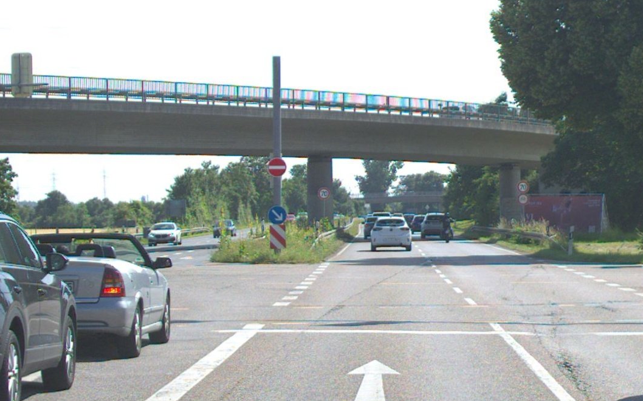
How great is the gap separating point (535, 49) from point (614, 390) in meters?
58.1

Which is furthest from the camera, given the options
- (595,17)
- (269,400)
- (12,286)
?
(595,17)

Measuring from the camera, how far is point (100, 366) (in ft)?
67.3

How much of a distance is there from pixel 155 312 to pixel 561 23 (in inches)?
2120

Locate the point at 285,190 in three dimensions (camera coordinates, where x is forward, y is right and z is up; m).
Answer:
(65.35, -1.10, 0.32)

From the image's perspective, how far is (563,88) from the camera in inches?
2932

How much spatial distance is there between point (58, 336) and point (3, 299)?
147 centimetres

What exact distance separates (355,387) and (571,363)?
390 cm

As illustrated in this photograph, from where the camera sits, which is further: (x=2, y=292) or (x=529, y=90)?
(x=529, y=90)

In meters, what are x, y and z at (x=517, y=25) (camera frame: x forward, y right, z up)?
(75.97, 7.15, 6.38)

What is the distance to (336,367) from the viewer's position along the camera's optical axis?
20.4m

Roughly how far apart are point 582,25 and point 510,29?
346cm

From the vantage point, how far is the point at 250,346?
23548 mm

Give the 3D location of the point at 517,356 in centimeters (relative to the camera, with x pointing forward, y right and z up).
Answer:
(2216, 209, -166)

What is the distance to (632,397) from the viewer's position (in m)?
17.2

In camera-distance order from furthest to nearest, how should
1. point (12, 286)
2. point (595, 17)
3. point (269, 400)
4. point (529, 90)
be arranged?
point (529, 90) > point (595, 17) > point (269, 400) > point (12, 286)

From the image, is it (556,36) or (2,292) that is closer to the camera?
(2,292)

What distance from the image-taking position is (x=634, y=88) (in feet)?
247

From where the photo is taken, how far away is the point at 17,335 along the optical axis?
14944 millimetres

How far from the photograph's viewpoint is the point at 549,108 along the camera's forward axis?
79.7 meters

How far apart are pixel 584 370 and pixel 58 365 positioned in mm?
6069

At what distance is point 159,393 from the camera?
17508mm
